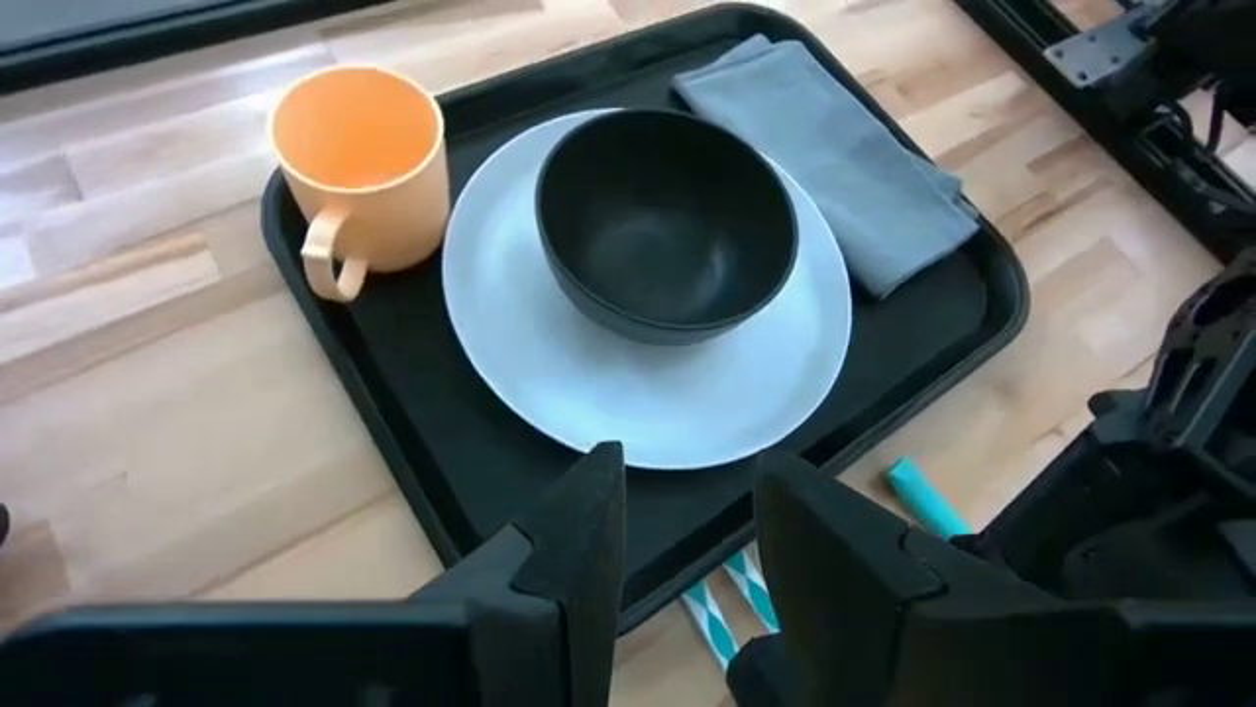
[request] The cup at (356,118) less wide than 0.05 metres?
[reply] Nope
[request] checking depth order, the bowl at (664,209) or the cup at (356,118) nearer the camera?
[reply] The cup
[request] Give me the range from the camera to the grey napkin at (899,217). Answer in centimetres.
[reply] 46.8 centimetres
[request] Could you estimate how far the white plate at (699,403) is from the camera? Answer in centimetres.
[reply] 38.9 centimetres
